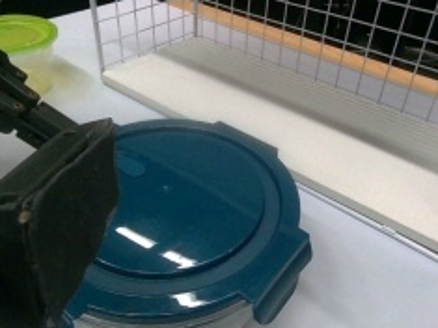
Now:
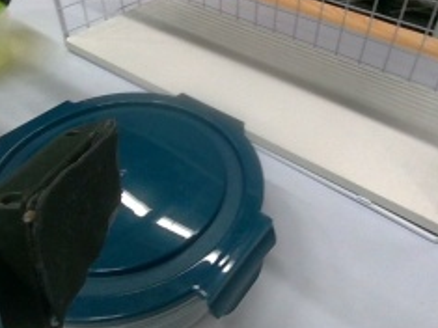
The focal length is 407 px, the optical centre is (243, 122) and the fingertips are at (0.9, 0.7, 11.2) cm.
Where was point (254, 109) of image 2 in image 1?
[281, 141]
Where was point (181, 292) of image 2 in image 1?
[226, 295]
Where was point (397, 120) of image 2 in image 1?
[418, 156]
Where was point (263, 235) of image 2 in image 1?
[301, 249]
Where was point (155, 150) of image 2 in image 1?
[196, 169]
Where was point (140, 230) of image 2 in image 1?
[186, 238]
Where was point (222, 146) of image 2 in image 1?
[258, 168]
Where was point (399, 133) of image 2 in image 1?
[420, 168]
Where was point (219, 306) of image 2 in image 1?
[262, 312]
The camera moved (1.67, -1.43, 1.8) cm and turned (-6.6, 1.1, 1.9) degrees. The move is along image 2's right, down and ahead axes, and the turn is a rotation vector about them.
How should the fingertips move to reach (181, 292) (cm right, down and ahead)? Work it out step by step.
In image 1: (226, 295)
Lens distortion: small
Corrected for the turn = (226, 295) rotated by (6.6, -1.1, -1.9) degrees = (224, 243)
Disparity in y = 243 - 292 = -49 px
Pixels from centre = 243 - 122 = 121 px
Depth = (focal length * move down - pixels from centre * move ahead) / disparity = (407 * (-1.43) - 121 * 1.8) / (-49) = (-582.01 - 217.8) / (-49) = -799.81 / (-49) = 16.3 cm
Right of the camera = (x - centre x) * depth / focal length = (181 - 243) * 16.3 / 407 = -2.5 cm
Down from the camera = (y - centre y) * depth / focal length = (292 - 122) * 16.3 / 407 = 6.8 cm
Offset = (right, down, depth) - fingertips = (-2.5, 6.8, 16.3) - (0.9, 0.7, 11.2) = (-3.4, 6.1, 5.1) cm
Is that point where the fingertips would close? no
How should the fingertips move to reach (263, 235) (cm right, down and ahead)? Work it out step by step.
In image 1: (301, 249)
Lens distortion: small
Corrected for the turn = (301, 249) rotated by (6.6, -1.1, -1.9) degrees = (295, 197)
Disparity in y = 197 - 235 = -38 px
Pixels from centre = 197 - 122 = 75 px
Depth = (focal length * move down - pixels from centre * move ahead) / disparity = (407 * (-1.43) - 75 * 1.8) / (-38) = (-582.01 - 135) / (-38) = -717.01 / (-38) = 18.9 cm
Right of the camera = (x - centre x) * depth / focal length = (263 - 243) * 18.9 / 407 = 0.9 cm
Down from the camera = (y - centre y) * depth / focal length = (235 - 122) * 18.9 / 407 = 5.2 cm
Offset = (right, down, depth) - fingertips = (0.9, 5.2, 18.9) - (0.9, 0.7, 11.2) = (0.0, 4.5, 7.7) cm
Is that point where the fingertips would close? no
